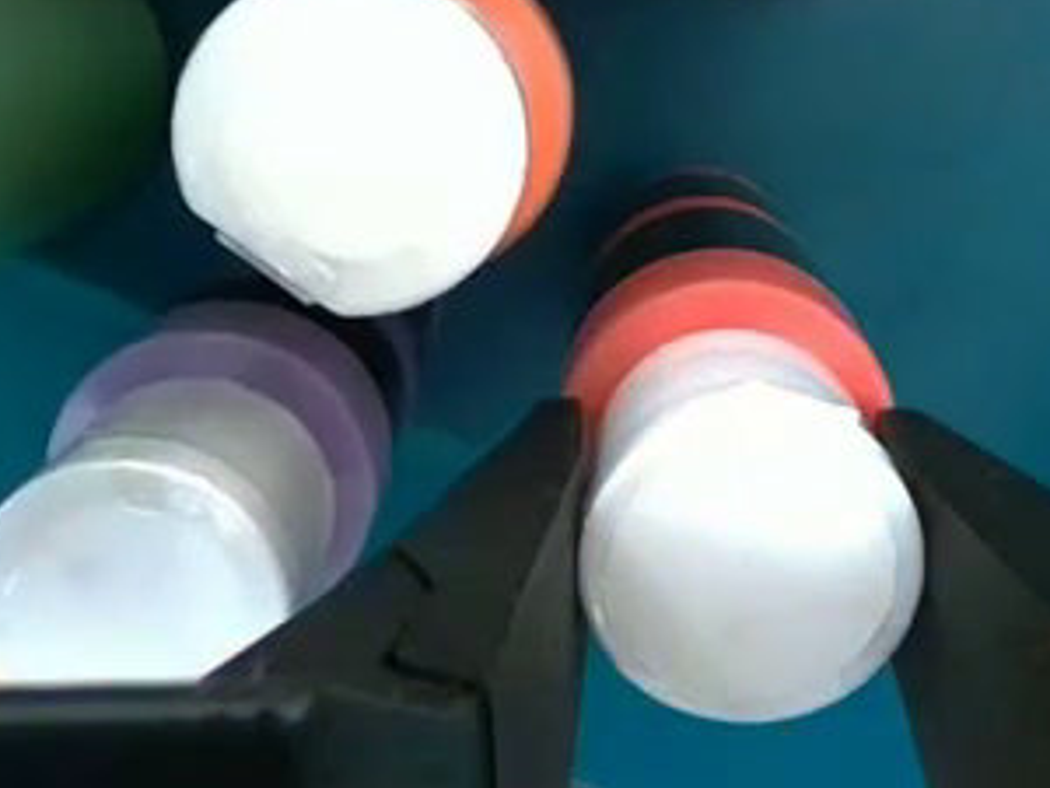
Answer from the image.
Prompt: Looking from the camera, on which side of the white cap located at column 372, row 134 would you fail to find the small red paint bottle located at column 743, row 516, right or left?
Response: Left.

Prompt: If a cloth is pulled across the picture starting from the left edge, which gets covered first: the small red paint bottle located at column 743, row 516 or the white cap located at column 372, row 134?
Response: The white cap.

